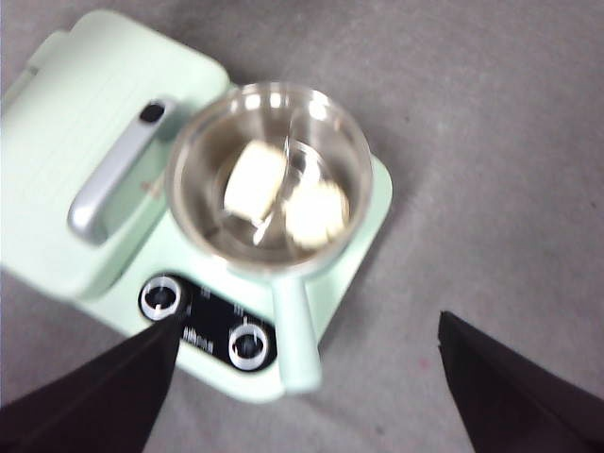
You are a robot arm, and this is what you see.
Report the depth value at the spot at (125,178).
=> roughly 33.6 centimetres
the camera and the spot at (148,214) more than 84 centimetres apart?
=> no
Need the farther of the smooth cream block at (256,182) and the spot at (393,315) from the camera.
=> the spot at (393,315)
How far does the spot at (431,72) lie from the point of view of this shot?
=> roughly 50.2 centimetres
Compute the depth of the spot at (322,243) in camera coordinates.
=> roughly 31.9 centimetres
Pick the nearer of the spot at (212,108) and the spot at (106,294).
=> the spot at (212,108)
